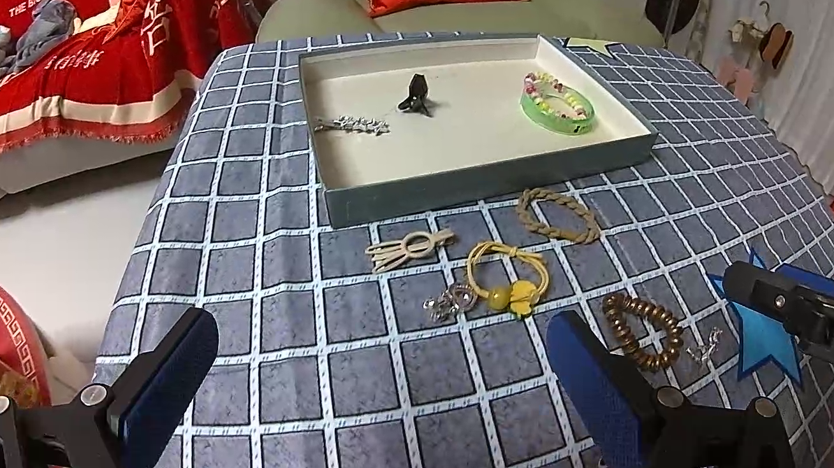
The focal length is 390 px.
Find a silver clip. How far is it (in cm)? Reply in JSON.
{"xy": [354, 127], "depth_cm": 32.8}
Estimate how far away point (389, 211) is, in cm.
25.9
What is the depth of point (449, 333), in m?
0.204
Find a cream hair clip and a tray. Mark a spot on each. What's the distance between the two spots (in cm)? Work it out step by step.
Cream hair clip: pixel (411, 251), depth ≈ 24.2 cm
Tray: pixel (478, 184), depth ≈ 26.2 cm
Difference in the image plane ≈ 6.4 cm
Depth difference = 26.2 − 24.2 = 2.0 cm
Straight-line distance = √(difference in the image plane² + depth difference²) = √(6.4² + 2.0²) = 6.7 cm
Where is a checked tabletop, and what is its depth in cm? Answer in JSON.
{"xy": [312, 368], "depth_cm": 19.2}
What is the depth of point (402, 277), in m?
0.232
